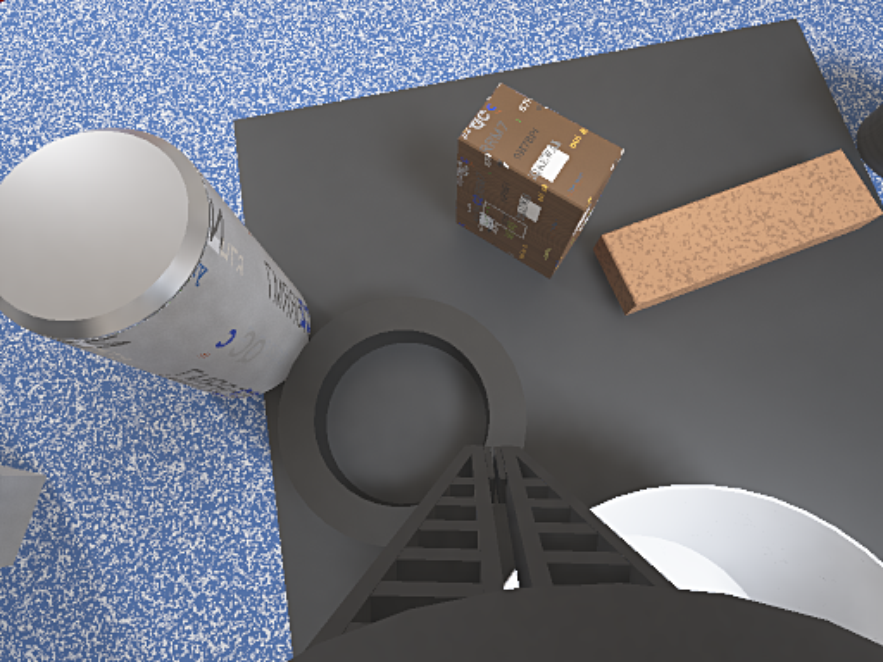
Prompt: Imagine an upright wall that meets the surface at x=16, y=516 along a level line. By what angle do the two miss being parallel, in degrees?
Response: 0

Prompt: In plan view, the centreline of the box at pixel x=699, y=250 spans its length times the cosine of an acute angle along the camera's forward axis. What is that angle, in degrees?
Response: 73

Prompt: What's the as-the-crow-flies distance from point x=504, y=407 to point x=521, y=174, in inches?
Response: 3.8

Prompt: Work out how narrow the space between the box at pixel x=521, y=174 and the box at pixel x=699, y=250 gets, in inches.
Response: 0.4

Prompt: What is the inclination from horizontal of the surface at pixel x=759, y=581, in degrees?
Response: 67

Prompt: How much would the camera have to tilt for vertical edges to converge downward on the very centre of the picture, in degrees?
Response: 15

